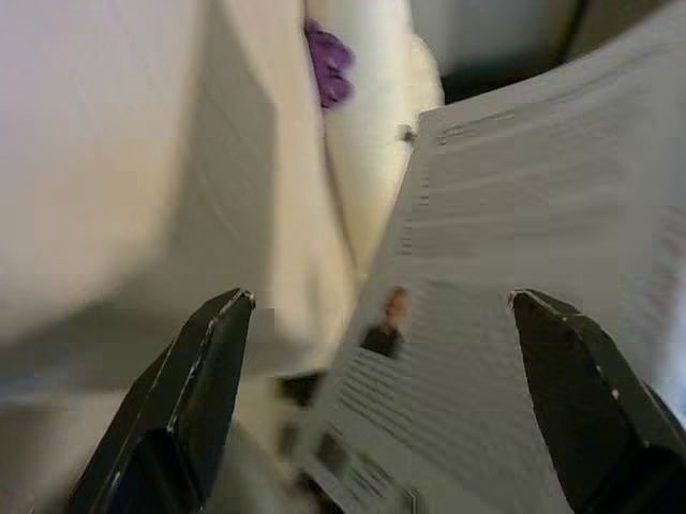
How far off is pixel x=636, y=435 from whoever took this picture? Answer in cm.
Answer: It's about 6.9 centimeters away.
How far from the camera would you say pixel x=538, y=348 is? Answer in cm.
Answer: The camera is 9.8 centimeters from pixel x=538, y=348.
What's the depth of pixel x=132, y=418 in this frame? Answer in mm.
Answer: I'd say 70 millimeters.
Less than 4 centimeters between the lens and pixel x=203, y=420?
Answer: No.
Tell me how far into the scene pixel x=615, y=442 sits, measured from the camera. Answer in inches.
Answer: Looks like 2.9 inches.
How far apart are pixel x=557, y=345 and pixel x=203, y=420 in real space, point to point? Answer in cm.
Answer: My estimate is 7.1 centimeters.
